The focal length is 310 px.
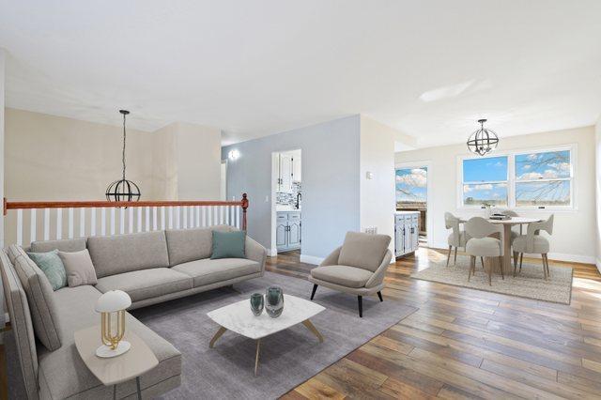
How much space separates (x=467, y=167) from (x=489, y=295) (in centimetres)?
419

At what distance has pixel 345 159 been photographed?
520cm

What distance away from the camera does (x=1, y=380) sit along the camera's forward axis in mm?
2016

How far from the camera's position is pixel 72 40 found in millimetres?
2770

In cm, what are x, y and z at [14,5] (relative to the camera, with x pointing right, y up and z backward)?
(-213, 145, -228)

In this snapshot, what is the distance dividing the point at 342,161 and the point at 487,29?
2.92 metres

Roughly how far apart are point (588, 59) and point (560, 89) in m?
0.91

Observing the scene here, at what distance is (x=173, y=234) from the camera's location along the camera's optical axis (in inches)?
154

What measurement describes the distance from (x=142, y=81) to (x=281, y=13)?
2195 mm

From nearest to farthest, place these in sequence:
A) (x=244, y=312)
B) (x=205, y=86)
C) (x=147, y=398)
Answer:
(x=147, y=398) → (x=244, y=312) → (x=205, y=86)

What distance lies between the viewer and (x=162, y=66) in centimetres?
327

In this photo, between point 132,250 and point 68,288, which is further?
point 132,250

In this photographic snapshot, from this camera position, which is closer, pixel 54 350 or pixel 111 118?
pixel 54 350

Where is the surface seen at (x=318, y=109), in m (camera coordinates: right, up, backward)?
(0.29, 1.41, -4.77)

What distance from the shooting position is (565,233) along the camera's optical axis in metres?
5.96

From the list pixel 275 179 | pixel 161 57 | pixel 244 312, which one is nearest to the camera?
pixel 244 312

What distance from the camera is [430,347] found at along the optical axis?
2.49 m

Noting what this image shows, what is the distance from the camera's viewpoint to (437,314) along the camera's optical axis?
3.22 meters

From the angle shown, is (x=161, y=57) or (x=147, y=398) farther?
(x=161, y=57)

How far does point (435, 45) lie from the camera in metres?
2.80

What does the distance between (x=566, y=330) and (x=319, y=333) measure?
2.32m

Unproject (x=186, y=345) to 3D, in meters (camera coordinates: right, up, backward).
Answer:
(-0.95, -1.21, -2.54)

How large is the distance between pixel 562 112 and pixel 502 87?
1.90 metres
